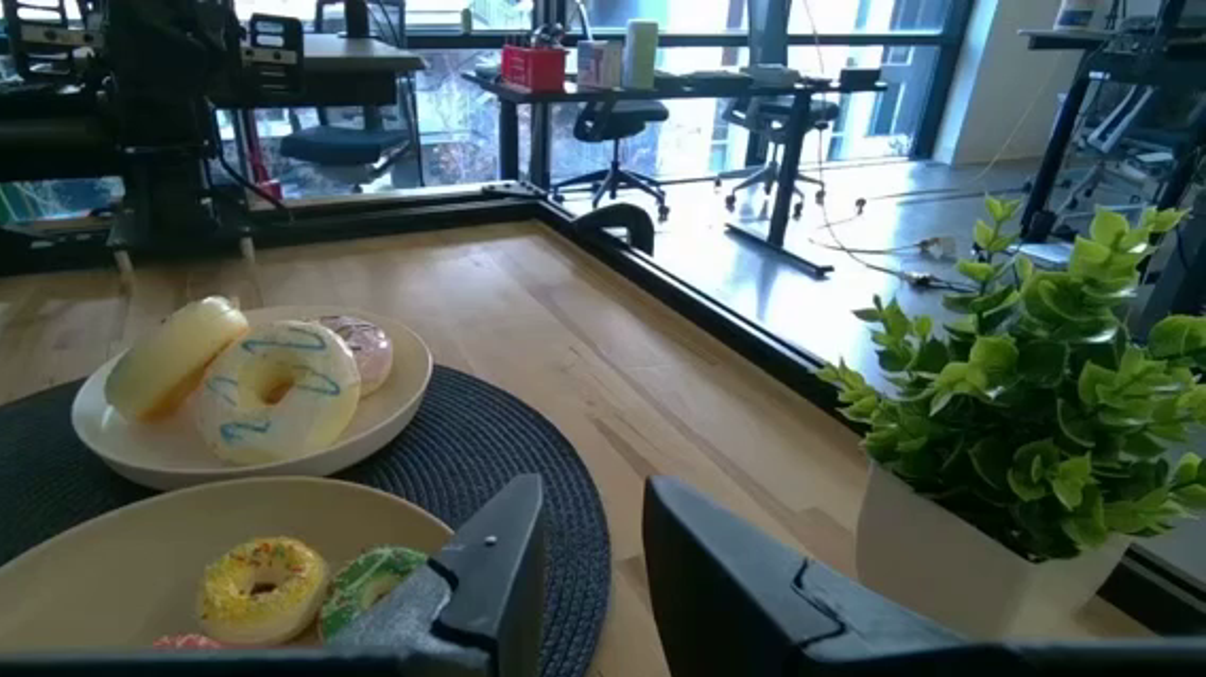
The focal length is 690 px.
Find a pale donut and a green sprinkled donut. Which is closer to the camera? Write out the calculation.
Pale donut: pixel (156, 372), depth: about 35.2 cm
Green sprinkled donut: pixel (378, 571), depth: about 26.0 cm
Comparison: 26.0 < 35.2
Closer: green sprinkled donut
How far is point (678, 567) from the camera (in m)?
0.086
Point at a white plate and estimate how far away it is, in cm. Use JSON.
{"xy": [170, 465], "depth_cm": 34.7}
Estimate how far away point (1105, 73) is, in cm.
262.8
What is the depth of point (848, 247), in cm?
351.3
